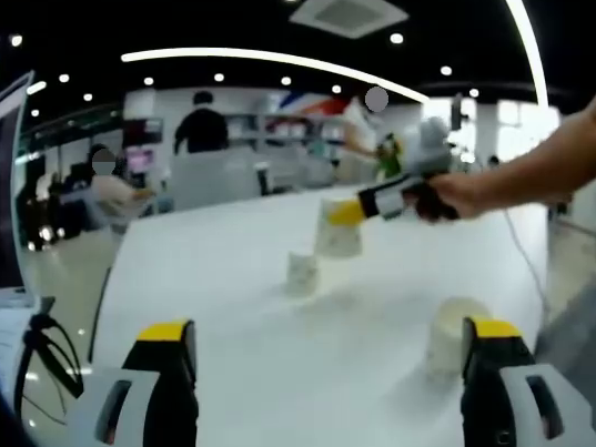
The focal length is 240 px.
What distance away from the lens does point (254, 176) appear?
3.940 ft

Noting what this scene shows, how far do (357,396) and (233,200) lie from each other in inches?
41.77

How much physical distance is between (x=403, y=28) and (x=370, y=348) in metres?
4.02

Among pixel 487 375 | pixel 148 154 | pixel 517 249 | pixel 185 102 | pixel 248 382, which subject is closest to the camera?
pixel 487 375

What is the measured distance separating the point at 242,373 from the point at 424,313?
11.97 inches

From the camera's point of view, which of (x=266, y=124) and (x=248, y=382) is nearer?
(x=248, y=382)

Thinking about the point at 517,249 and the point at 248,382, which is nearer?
the point at 248,382

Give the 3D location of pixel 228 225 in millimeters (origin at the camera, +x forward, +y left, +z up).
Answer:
(803, 245, -8)

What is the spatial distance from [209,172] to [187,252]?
59.5 centimetres

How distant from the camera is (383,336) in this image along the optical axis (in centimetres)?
30.8

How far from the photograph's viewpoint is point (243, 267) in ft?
1.71

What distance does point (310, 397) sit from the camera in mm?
220

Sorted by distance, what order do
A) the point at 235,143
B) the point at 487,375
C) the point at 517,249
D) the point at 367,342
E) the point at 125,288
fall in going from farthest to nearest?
the point at 235,143 → the point at 517,249 → the point at 125,288 → the point at 367,342 → the point at 487,375

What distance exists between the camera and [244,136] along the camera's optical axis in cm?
508.6

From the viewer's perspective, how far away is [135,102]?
357.4 centimetres

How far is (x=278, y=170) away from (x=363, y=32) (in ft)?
6.95

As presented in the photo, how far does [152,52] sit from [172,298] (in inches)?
141.39

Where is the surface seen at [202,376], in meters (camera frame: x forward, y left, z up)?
(0.241, 0.128, -0.196)

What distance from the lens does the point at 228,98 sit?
4.71 meters

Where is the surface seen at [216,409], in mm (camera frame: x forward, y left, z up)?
(196, 98, -211)

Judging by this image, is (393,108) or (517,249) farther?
(393,108)

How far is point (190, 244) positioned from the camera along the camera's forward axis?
649mm

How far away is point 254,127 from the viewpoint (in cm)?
515.1
